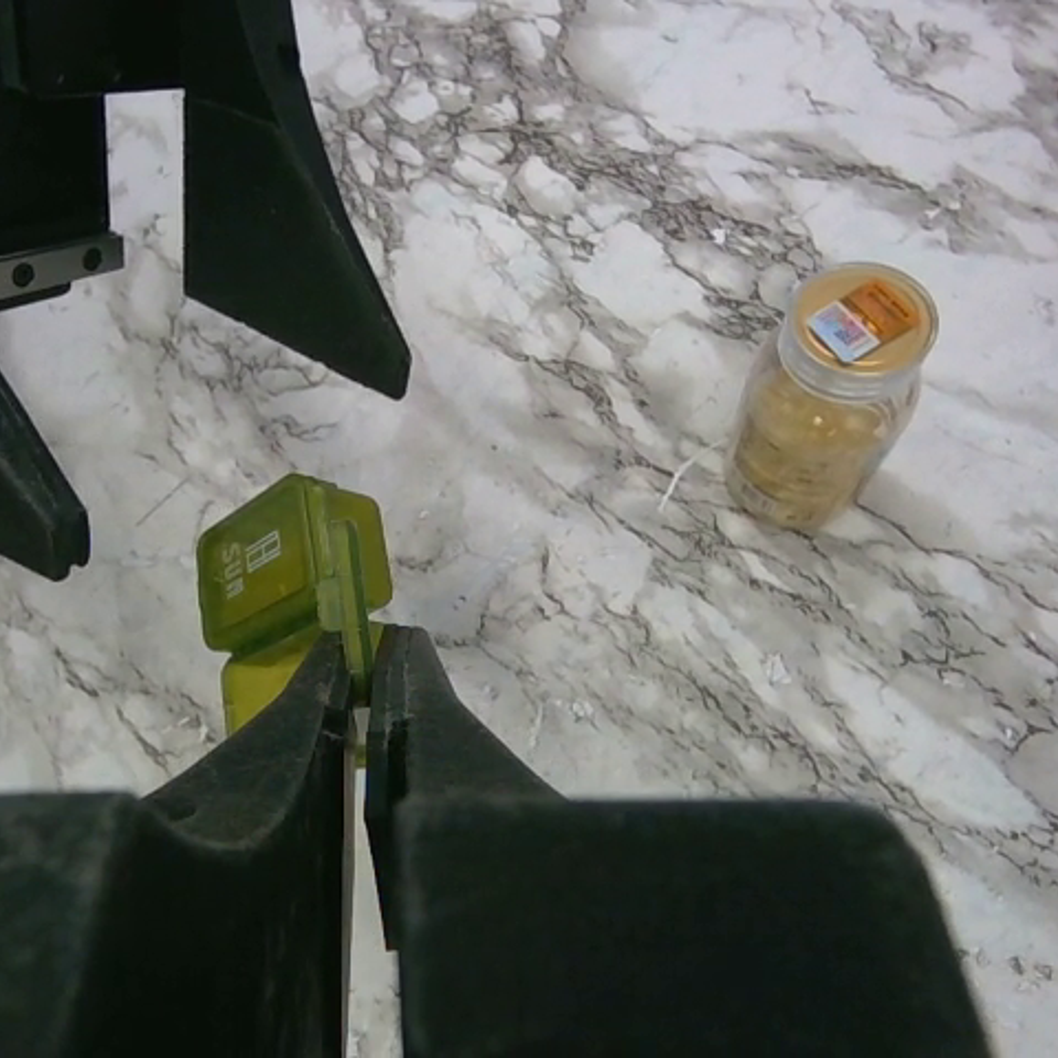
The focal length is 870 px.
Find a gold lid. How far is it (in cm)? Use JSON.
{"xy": [891, 342], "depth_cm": 23.7}
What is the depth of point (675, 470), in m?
0.336
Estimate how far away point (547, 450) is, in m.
0.350
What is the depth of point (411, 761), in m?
0.086
